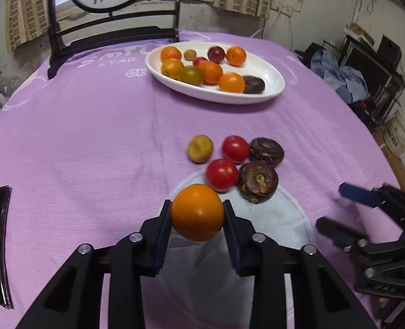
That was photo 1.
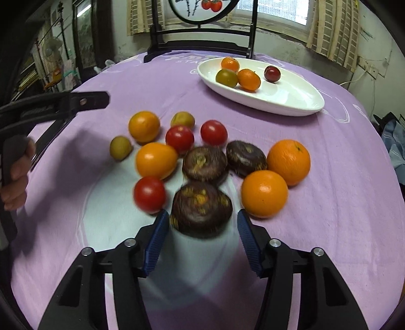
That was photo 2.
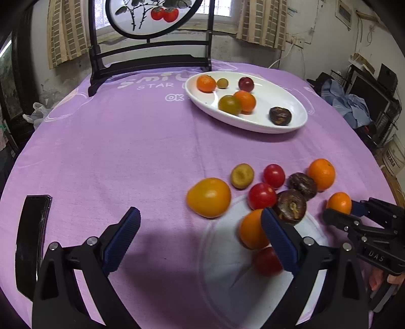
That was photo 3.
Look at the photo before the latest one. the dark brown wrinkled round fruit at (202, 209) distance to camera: 4.1 inches
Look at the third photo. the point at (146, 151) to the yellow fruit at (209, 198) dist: 4.5 inches
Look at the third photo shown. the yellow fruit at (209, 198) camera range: 5.1 inches
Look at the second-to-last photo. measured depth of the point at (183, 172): 5.4 inches
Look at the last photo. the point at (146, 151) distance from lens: 7.7 inches
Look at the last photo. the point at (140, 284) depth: 3.9 inches
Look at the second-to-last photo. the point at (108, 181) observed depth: 5.6 inches
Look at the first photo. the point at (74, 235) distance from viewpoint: 4.5 inches
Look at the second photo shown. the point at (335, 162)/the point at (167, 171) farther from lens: the point at (335, 162)
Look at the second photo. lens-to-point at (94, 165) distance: 6.1 inches
